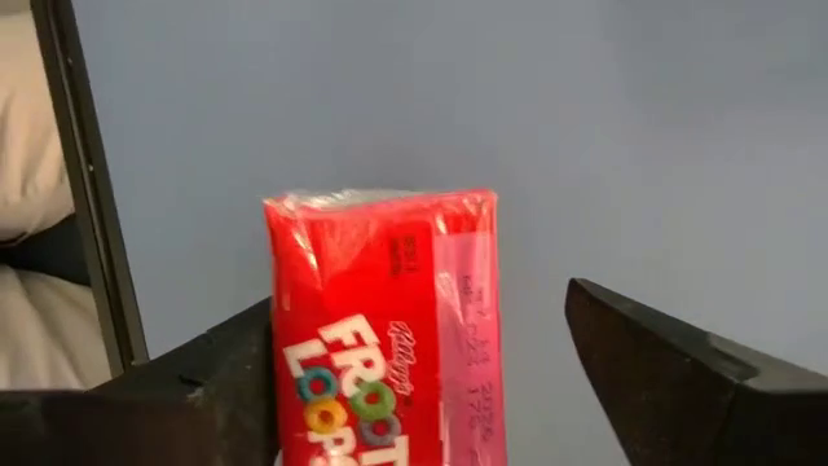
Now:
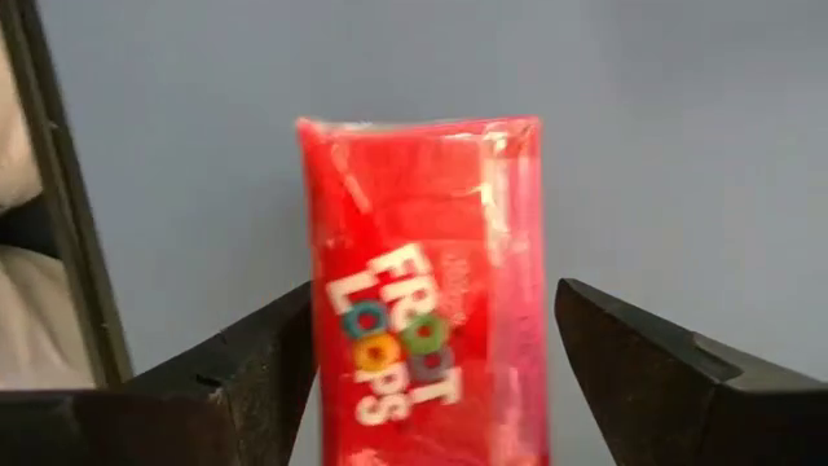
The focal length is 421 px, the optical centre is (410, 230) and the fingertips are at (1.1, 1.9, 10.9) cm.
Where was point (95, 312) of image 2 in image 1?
[126, 349]
